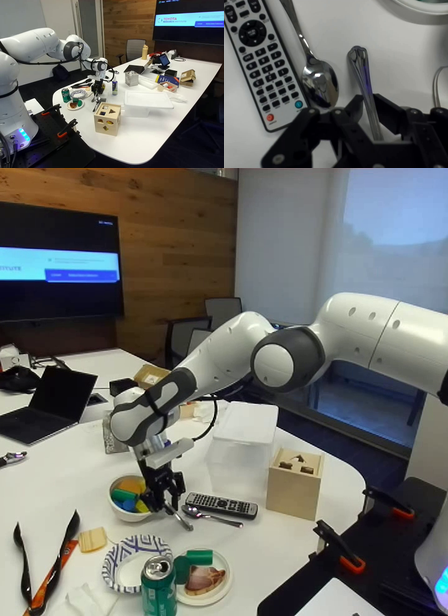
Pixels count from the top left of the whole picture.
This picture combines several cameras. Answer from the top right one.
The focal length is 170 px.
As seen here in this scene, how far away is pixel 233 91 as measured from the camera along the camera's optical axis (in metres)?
0.192

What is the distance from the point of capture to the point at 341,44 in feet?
0.649

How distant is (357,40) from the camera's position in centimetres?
19.8

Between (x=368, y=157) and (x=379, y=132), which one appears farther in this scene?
(x=379, y=132)

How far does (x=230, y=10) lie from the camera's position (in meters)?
0.181

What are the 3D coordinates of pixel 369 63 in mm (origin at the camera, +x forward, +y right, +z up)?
(195, 38, 24)

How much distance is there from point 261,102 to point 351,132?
0.114 meters

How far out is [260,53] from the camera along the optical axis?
17.4 cm

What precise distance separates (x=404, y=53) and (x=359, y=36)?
0.055 meters

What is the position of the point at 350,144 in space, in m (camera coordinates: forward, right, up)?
(0.082, 0.007, -0.029)

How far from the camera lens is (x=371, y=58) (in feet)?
0.641

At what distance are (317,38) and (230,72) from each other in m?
0.106

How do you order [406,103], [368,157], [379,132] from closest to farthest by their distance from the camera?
[368,157]
[379,132]
[406,103]

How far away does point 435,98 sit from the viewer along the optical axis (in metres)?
0.189

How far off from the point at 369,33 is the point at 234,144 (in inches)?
7.66

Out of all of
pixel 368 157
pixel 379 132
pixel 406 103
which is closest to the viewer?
pixel 368 157

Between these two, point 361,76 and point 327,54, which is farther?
point 327,54

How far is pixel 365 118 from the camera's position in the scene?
0.577 ft

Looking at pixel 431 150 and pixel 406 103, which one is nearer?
pixel 431 150

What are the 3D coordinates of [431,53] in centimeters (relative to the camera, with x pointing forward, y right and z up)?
(19.5, 10.9, 3.5)

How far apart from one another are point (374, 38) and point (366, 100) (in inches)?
3.18

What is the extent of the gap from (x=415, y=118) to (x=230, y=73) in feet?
0.637

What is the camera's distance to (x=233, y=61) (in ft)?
0.645
